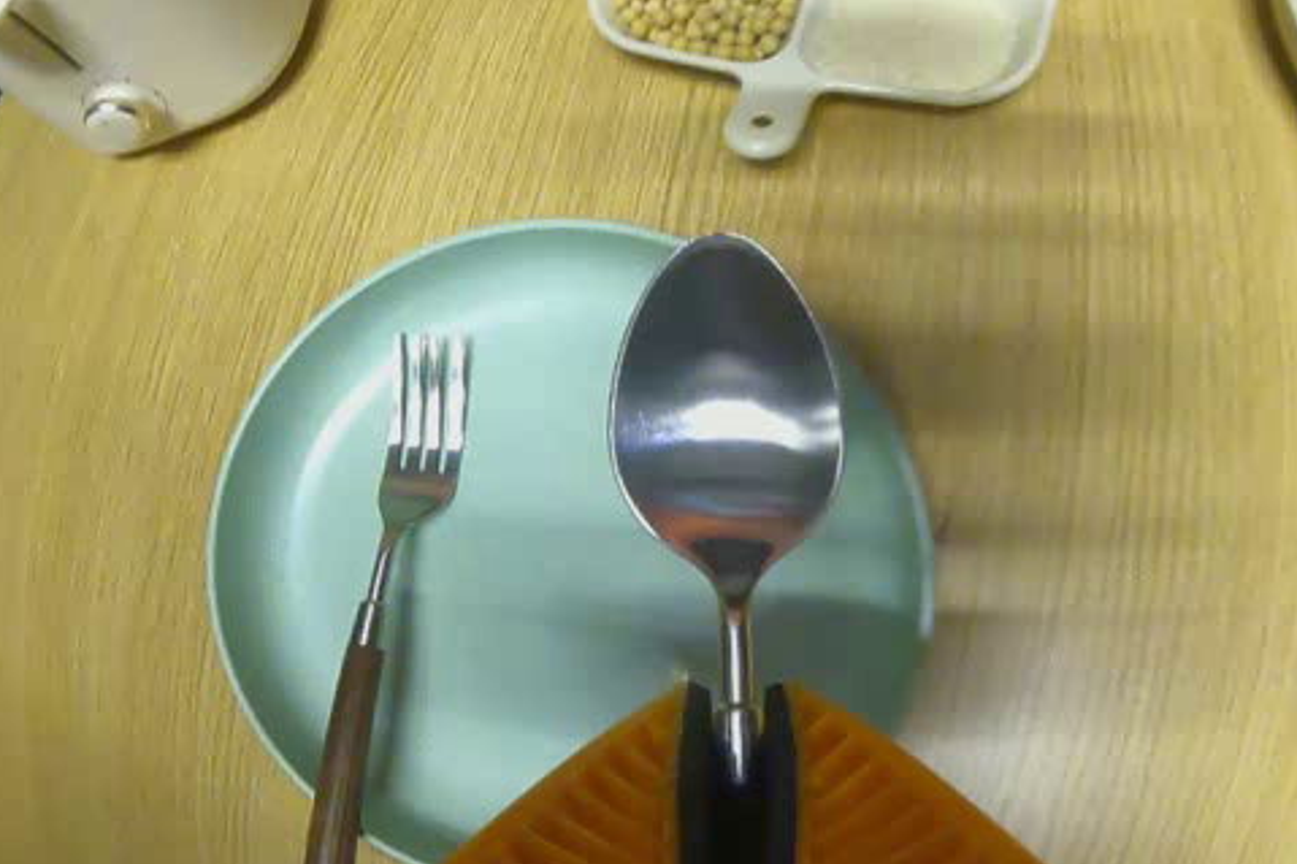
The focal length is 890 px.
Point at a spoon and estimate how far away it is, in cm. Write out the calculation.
Position in the image: (724, 385)
Opposite edges: (634, 509), (824, 509)
Size in pixels = 824 - 634 = 190 px
Real size ≈ 3.4 cm
Depth = focal length × real size / size in pixels = 890 × 3.4 / 190 = 15.9 cm
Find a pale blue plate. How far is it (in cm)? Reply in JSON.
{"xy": [542, 629], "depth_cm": 23.6}
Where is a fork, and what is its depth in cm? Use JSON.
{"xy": [423, 453], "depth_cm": 25.5}
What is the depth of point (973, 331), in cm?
25.7
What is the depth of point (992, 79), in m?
0.274
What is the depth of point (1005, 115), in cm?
28.0
